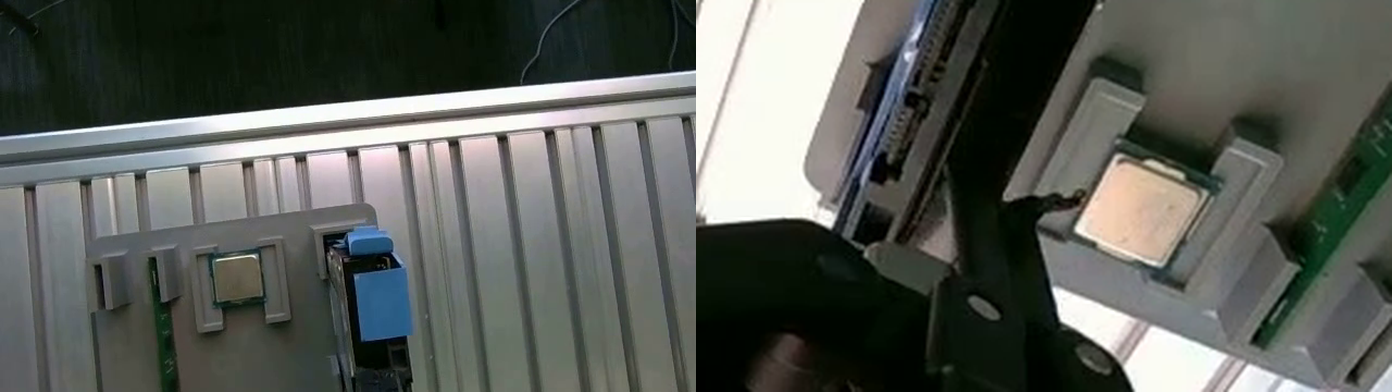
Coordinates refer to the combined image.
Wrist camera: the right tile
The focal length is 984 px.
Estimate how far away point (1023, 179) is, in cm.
31.3
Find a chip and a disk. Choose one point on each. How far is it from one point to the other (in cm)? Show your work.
Chip: at (1140, 209), depth ≈ 30.5 cm
Disk: at (1016, 1), depth ≈ 14.6 cm
Difference across the image ≈ 5.9 cm
Depth difference = 30.5 - 14.6 = 15.9 cm
Total distance = √(difference across the image² + depth difference²) = √(5.9² + 15.9²) = 17.0 cm
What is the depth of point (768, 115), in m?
0.32
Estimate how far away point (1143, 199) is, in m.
0.30
